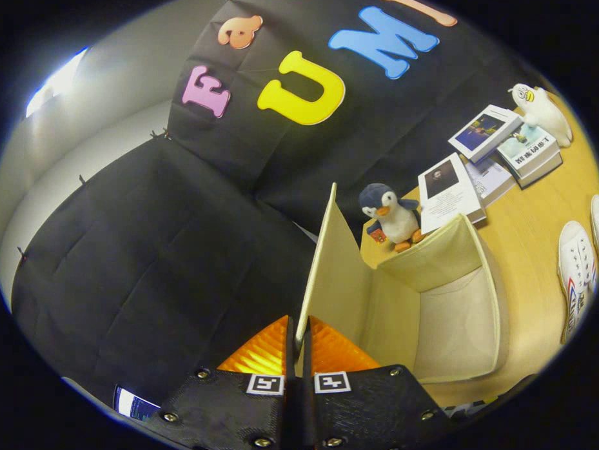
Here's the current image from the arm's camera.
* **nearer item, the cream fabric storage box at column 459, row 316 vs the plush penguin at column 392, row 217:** the cream fabric storage box
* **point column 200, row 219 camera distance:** 86.1 centimeters
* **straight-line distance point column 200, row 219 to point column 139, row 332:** 60.3 centimeters
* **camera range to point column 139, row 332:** 48.9 centimeters
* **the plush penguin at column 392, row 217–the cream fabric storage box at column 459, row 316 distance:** 33.6 centimeters
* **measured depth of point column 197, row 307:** 66.9 centimeters
